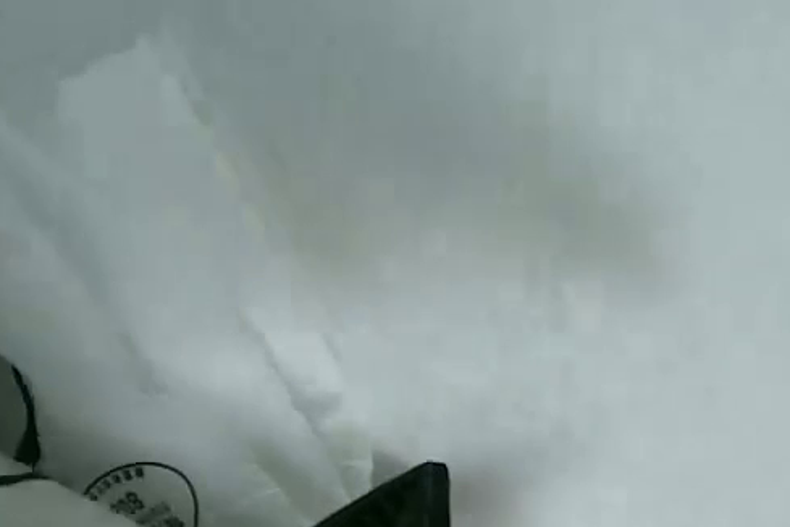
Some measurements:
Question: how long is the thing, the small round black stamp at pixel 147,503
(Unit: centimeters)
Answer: 2.4 centimeters.

